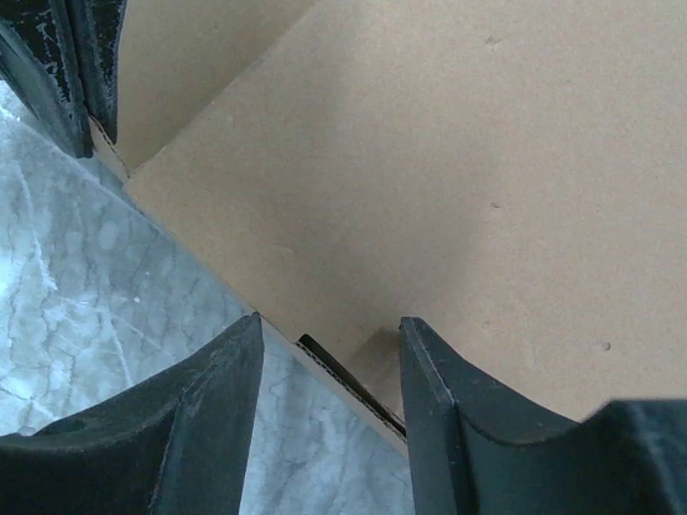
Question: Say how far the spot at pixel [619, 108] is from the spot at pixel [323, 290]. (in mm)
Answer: 112 mm

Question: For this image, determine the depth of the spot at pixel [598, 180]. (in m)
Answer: 0.168 m

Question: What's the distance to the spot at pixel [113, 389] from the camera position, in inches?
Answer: 7.6 in

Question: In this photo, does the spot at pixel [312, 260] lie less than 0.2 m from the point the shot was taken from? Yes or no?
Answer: Yes

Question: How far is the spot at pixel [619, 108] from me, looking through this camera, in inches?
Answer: 6.7 in

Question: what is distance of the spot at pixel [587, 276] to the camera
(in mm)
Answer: 166 mm

